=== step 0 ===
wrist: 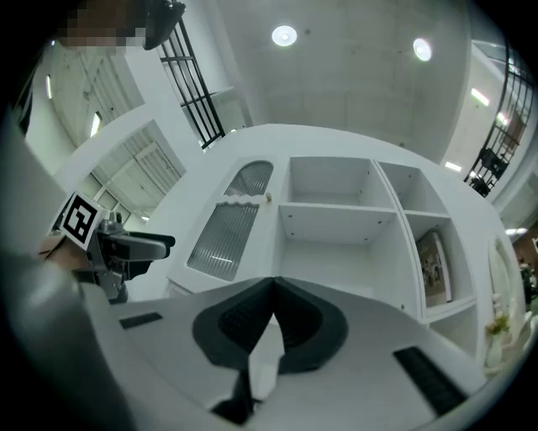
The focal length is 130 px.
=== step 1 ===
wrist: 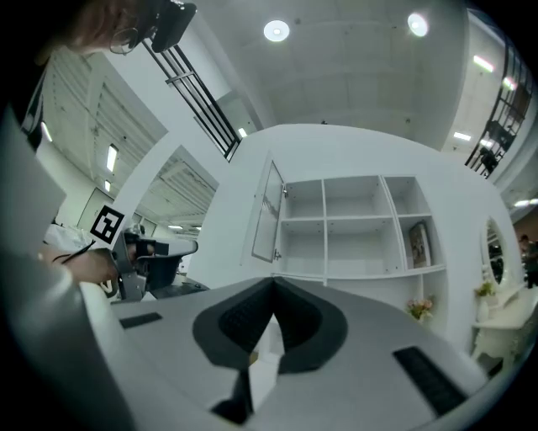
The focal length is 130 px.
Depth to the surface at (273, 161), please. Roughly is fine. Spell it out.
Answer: seventy-six centimetres
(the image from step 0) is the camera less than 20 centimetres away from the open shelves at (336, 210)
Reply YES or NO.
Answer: NO
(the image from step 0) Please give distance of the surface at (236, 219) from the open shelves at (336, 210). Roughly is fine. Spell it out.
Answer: thirty-two centimetres
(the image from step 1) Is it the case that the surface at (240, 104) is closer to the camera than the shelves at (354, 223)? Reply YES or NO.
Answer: NO
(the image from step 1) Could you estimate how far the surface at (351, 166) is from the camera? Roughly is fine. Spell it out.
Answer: one hundred ten centimetres
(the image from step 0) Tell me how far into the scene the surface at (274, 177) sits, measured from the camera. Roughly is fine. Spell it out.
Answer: forty-eight centimetres
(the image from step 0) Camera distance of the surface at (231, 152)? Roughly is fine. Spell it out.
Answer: one hundred forty-five centimetres
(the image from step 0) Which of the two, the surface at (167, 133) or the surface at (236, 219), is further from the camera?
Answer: the surface at (167, 133)
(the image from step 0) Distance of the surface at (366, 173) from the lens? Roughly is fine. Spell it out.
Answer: fifty-four centimetres
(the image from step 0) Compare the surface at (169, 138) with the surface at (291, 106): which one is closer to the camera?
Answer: the surface at (169, 138)
